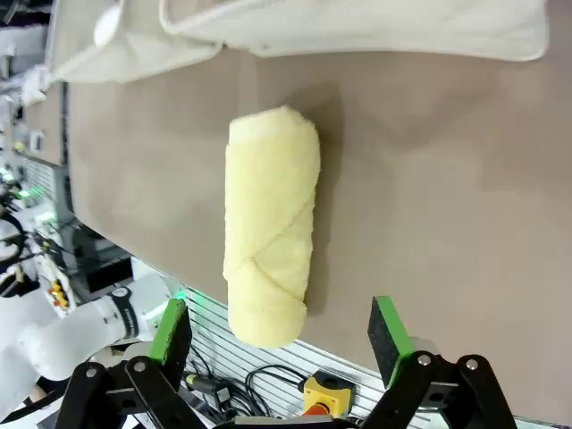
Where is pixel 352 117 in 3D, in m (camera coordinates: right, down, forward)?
(0.057, -0.089, 0.264)

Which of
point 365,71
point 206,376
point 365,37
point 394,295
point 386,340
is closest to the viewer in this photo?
point 386,340

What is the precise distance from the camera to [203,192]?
39.9cm

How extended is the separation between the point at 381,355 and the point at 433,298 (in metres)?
0.172

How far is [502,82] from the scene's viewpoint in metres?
0.185

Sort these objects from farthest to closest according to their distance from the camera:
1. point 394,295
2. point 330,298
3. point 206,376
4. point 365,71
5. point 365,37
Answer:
1. point 206,376
2. point 330,298
3. point 394,295
4. point 365,71
5. point 365,37

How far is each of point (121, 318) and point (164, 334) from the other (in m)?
0.686

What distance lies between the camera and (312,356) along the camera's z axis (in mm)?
560

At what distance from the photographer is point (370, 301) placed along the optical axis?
297 millimetres

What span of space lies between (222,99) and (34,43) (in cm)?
281.8

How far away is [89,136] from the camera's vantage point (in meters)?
0.581

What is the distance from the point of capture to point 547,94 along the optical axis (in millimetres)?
166

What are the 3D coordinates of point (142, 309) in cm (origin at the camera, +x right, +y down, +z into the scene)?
(-34.5, 21.3, 70.1)

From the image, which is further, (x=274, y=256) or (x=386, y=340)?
(x=274, y=256)

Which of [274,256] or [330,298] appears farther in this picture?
[330,298]

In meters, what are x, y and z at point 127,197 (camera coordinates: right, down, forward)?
(-0.283, -0.042, 0.524)

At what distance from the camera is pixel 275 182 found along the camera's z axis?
0.822ft

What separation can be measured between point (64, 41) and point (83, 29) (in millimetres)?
40

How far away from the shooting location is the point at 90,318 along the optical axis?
0.613m

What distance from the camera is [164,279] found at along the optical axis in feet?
2.500

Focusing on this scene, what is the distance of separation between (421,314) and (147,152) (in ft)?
1.413

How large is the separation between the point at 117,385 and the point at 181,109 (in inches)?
14.73

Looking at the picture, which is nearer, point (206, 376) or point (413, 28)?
point (413, 28)
